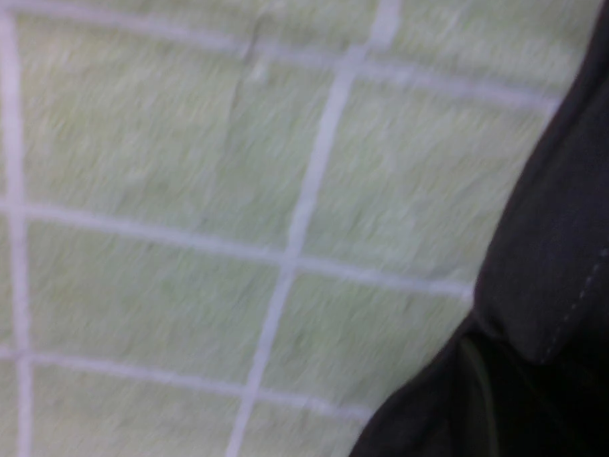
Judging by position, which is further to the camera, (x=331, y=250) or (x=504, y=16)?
(x=331, y=250)

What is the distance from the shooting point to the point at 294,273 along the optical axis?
110 millimetres

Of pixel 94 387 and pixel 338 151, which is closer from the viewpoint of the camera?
pixel 338 151

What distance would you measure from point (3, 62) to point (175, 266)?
43mm

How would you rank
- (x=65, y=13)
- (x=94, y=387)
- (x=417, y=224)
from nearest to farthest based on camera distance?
(x=65, y=13) → (x=417, y=224) → (x=94, y=387)

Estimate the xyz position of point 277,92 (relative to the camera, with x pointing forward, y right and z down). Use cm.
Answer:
(8.9, -0.4, -2.0)

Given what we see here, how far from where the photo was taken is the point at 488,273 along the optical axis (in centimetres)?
10.9

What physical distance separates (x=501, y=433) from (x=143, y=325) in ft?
0.22

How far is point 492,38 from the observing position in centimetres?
8.5

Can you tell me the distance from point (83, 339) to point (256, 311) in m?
0.04

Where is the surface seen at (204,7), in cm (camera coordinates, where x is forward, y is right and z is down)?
(8.2, -1.4, -3.0)

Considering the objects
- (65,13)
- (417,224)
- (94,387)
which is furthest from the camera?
(94,387)

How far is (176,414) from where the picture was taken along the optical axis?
5.26 inches

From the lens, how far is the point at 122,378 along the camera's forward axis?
12.7 centimetres

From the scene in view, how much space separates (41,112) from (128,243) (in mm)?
27

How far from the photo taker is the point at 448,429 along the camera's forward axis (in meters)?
0.12

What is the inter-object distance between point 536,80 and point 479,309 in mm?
43

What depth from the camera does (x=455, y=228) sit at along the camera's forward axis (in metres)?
0.10

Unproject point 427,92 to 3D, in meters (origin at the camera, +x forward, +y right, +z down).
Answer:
(0.090, 0.018, -0.020)

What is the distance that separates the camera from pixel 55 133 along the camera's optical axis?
0.304ft

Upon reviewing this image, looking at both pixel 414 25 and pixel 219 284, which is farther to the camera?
pixel 219 284

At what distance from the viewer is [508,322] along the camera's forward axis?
0.362 feet

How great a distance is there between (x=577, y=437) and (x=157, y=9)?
85 millimetres
